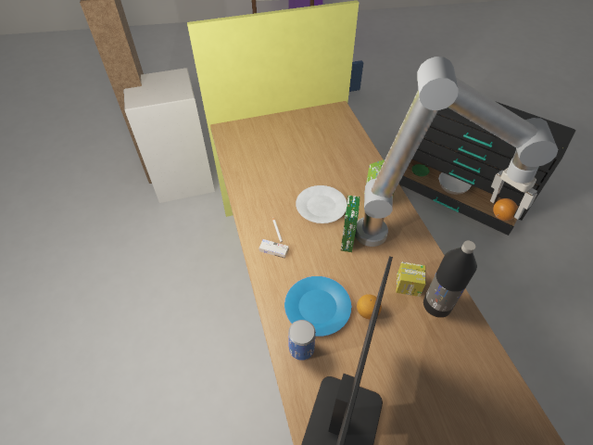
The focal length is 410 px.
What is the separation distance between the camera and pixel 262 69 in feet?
5.733

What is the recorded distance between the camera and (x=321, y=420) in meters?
1.071

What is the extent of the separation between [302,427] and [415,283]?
1.720 feet

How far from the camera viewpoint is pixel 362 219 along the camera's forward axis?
147.2cm

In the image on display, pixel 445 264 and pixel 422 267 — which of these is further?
pixel 422 267

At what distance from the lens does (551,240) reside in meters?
2.256

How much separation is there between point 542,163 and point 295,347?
81.2 cm

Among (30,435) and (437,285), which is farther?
(30,435)

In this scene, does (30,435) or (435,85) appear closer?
(435,85)

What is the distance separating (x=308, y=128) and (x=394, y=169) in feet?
2.486

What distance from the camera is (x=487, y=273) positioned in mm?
2123

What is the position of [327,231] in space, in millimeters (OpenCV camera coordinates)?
(111, 31, 1482)

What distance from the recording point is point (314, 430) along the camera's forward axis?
105.6 centimetres

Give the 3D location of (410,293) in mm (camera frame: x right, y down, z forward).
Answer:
(361, 223, 1308)

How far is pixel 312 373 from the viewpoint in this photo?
45.63 inches

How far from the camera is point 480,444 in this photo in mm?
1045

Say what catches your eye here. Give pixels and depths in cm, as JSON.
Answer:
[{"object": "box", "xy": [410, 279], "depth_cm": 126.3}, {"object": "plate", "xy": [319, 304], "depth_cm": 129.1}, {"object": "bottle", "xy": [450, 280], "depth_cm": 111.7}]

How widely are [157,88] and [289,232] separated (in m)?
1.110
